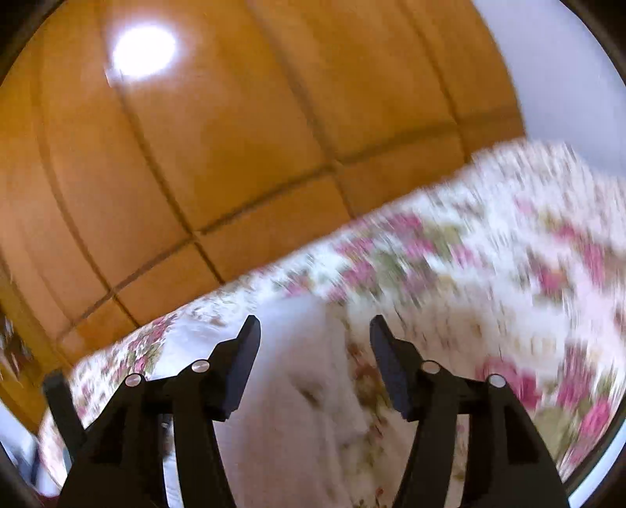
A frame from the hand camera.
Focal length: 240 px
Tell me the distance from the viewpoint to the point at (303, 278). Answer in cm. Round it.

The z-distance from the camera to the point at (303, 278) is 41 centimeters.

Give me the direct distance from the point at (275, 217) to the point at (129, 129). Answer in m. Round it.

The 3D distance between the point at (275, 217) and the point at (129, 129) comes to 0.46 meters.

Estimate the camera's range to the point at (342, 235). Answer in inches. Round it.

Along the camera's viewing axis, the point at (342, 235) is 19 inches out.

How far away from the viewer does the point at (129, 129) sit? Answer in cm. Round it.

Relative to the camera, the point at (129, 129) sits at a depth of 40 centimeters.

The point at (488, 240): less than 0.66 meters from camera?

yes

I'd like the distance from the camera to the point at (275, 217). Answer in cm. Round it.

In camera coordinates, the point at (275, 217) has a depth of 57 centimeters.

